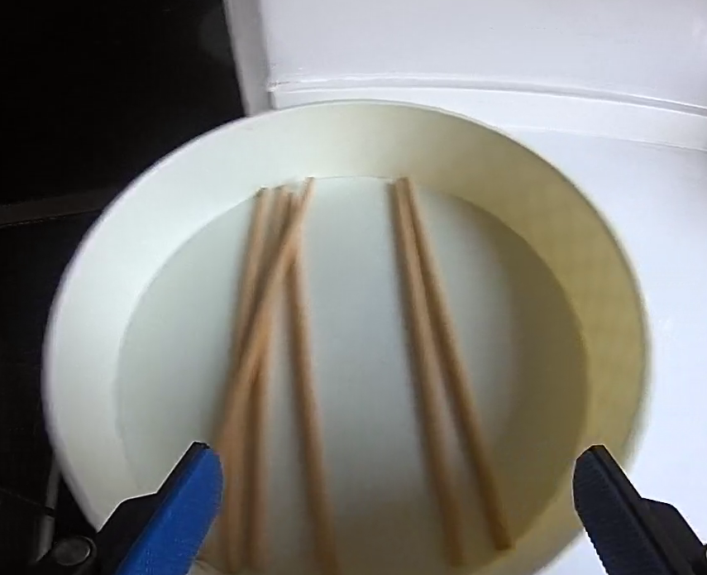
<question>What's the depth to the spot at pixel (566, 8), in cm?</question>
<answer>Approximately 32.8 cm</answer>
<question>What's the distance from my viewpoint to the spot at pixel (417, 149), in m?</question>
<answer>Approximately 0.315 m</answer>
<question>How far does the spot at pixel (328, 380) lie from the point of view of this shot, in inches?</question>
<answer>Approximately 10.0 in</answer>
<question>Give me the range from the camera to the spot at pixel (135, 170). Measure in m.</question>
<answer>Approximately 0.359 m</answer>
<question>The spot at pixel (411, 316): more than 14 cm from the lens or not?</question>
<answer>Yep</answer>
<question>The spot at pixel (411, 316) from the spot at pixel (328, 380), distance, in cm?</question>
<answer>Approximately 5.7 cm</answer>
